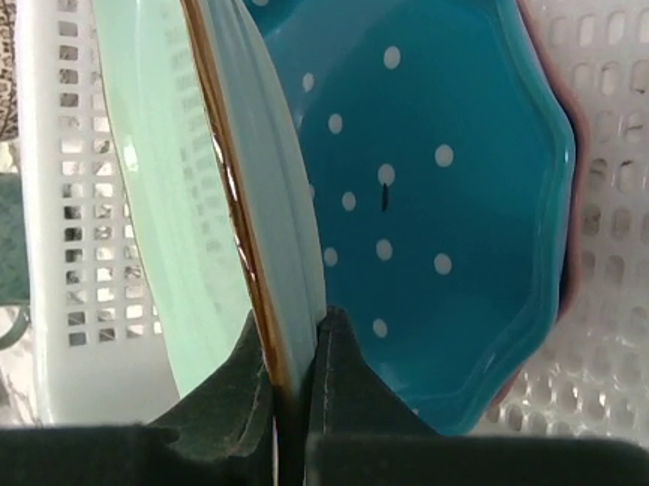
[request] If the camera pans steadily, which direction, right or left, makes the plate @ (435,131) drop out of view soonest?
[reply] left
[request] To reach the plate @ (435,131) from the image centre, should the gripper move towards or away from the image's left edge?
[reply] away from
